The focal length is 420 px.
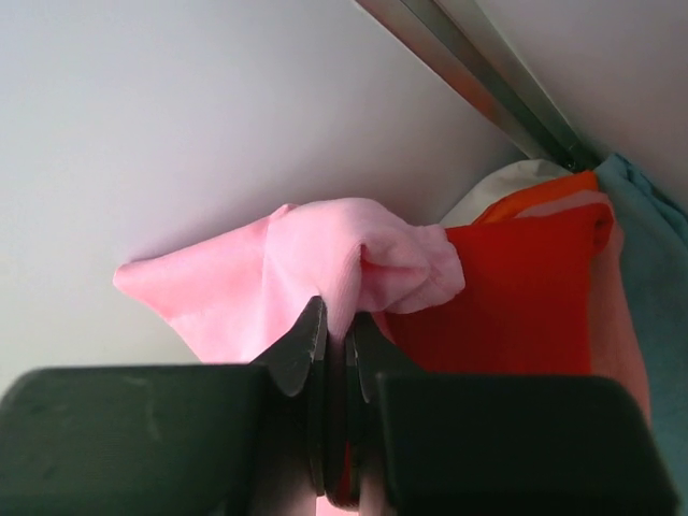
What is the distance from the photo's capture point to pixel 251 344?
0.231 metres

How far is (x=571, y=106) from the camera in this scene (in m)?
0.210

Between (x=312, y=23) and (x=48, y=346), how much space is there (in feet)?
0.820

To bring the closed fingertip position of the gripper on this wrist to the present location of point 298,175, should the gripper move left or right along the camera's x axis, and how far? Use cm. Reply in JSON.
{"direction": "left", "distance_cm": 2.4}

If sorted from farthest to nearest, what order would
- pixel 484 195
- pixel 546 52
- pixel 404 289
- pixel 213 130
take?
pixel 484 195
pixel 213 130
pixel 546 52
pixel 404 289

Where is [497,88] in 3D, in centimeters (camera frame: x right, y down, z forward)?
(7.8, -8.7, 21.5)

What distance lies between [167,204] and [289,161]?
0.067 metres

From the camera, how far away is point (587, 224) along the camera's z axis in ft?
0.524

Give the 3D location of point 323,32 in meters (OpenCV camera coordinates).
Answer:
(-0.010, -0.096, 0.179)

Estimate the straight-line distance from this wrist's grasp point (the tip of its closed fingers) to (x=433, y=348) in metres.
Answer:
0.039

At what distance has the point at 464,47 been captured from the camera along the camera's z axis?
0.192 meters

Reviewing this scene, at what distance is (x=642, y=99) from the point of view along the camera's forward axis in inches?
5.35

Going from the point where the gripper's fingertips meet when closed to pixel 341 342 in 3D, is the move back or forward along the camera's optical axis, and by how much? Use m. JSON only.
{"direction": "back", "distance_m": 0.040}

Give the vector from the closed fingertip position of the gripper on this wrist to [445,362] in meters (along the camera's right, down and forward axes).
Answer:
(0.039, 0.020, 0.002)

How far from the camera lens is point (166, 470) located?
3.0cm

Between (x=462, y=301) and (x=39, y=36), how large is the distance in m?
0.175

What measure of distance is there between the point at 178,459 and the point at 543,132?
275 mm

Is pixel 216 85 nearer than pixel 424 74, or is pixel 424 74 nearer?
pixel 216 85

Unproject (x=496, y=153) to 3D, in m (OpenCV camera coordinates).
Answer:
(0.105, -0.073, 0.292)

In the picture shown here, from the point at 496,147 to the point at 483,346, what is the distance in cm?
18.1

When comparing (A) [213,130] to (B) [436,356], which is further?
(A) [213,130]

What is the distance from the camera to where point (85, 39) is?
0.481 feet

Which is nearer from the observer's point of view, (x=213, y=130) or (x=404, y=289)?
(x=404, y=289)

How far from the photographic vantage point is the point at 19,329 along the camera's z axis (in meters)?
0.243

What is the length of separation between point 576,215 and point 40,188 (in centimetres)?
22.5

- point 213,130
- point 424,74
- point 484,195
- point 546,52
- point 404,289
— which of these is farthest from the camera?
point 484,195

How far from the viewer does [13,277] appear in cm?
21.3
